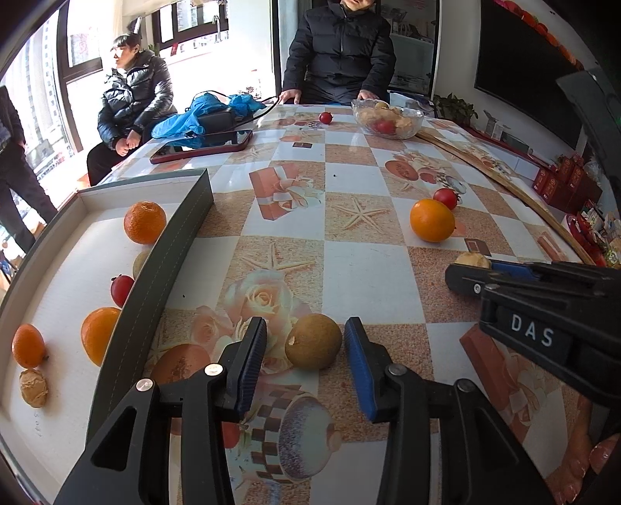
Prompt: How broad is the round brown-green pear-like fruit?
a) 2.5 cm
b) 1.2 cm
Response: a)

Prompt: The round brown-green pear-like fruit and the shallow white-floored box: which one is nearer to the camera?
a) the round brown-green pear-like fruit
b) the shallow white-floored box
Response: a)

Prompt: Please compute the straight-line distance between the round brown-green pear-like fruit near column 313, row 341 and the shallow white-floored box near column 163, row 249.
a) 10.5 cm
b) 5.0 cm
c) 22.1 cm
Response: a)

